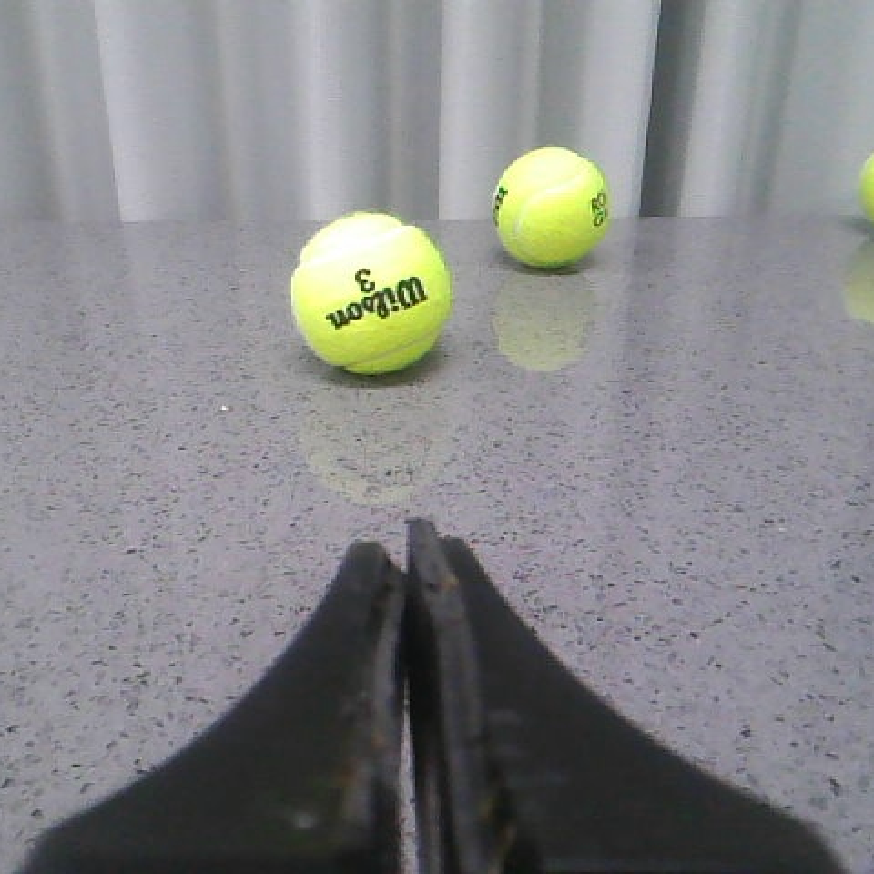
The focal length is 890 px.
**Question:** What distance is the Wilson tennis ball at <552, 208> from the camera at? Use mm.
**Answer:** 498mm from the camera.

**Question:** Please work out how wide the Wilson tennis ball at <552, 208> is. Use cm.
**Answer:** Looks like 6.5cm.

